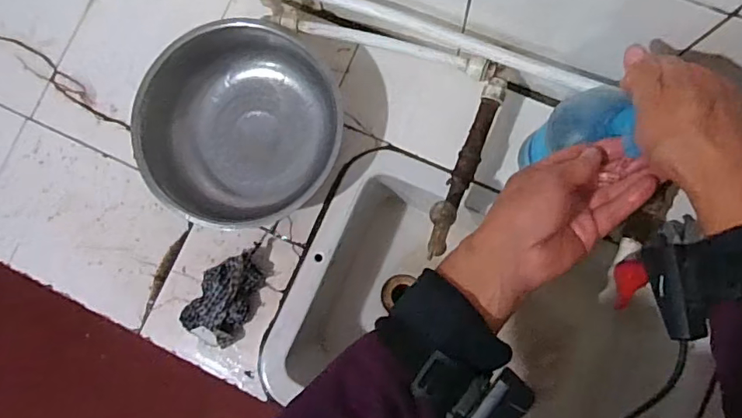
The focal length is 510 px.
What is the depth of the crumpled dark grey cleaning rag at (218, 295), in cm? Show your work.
Opposite edges: (260, 243), (210, 334)
True span ≈ 13.9 cm
Apparent span = √((260 − 210)² + (334 − 243)²) = 104 px
Distance = focal length × true span / apparent span = 510 × 13.9 / 104 = 68.2 cm
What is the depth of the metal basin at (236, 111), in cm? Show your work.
Opposite edges: (129, 123), (342, 123)
True span ≈ 28.7 cm
Apparent span = 342 − 129 = 213 px
Distance = focal length × true span / apparent span = 510 × 28.7 / 213 = 68.7 cm
